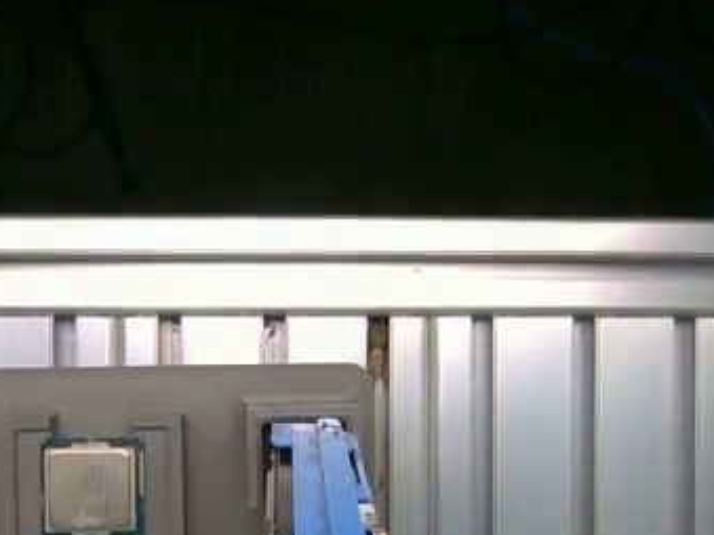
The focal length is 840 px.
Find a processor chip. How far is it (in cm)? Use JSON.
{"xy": [91, 479], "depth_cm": 29.6}
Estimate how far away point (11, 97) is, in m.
1.137
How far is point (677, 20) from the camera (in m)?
1.157
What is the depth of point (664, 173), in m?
1.163
